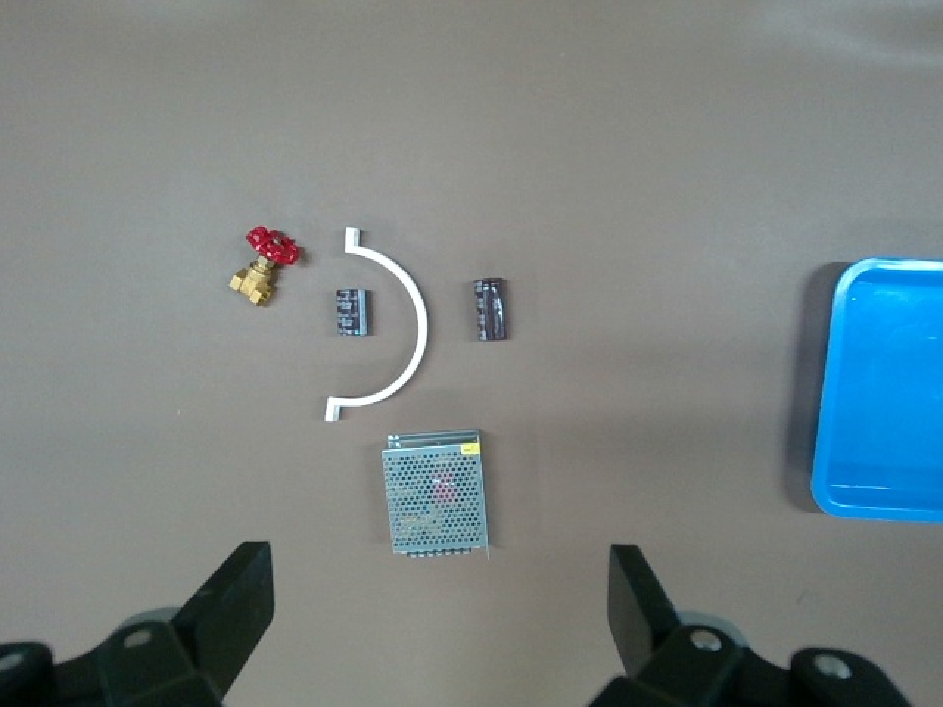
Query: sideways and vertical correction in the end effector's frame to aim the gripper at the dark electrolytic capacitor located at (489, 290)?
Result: right: 2.3 centimeters, then up: 9.5 centimeters
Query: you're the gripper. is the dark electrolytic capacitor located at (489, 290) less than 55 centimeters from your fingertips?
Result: yes
